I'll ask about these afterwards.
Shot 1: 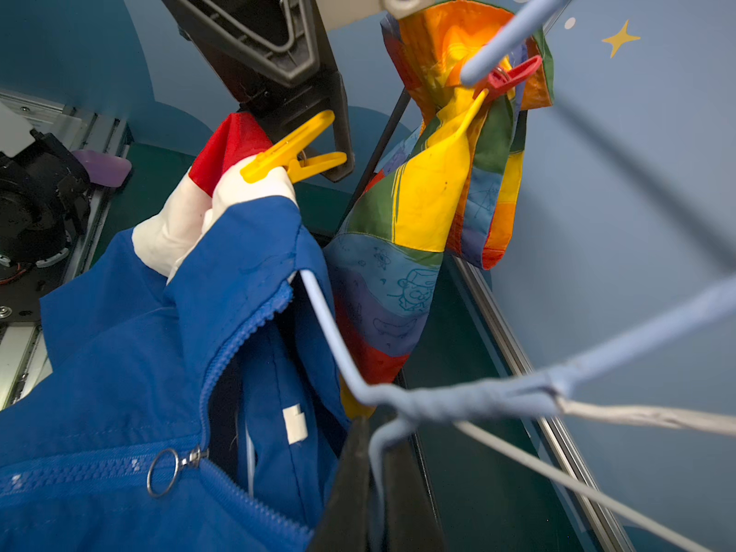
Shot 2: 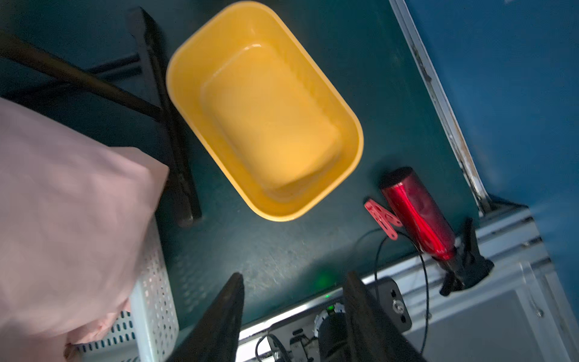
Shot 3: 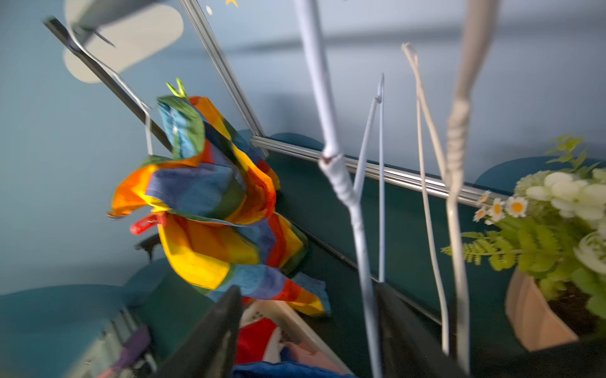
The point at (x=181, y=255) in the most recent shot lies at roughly 26cm from the camera.
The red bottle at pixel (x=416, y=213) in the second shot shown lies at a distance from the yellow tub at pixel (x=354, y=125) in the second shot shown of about 14cm.
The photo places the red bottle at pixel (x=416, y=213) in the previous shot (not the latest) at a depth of 27cm.
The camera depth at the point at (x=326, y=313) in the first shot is 13cm.
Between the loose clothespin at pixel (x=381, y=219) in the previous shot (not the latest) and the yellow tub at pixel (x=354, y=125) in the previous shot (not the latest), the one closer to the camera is the yellow tub.
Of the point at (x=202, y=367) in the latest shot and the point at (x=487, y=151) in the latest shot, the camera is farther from the point at (x=487, y=151) in the latest shot.
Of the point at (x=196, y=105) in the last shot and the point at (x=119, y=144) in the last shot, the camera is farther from the point at (x=119, y=144) in the last shot.
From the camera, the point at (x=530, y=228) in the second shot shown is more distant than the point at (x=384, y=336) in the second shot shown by 23cm.
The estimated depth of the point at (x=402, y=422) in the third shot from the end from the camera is 9cm.
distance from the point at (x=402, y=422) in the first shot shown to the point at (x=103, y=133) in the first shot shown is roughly 75cm
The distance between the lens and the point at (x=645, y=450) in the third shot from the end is 49cm.
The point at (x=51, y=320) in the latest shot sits 58cm from the camera.
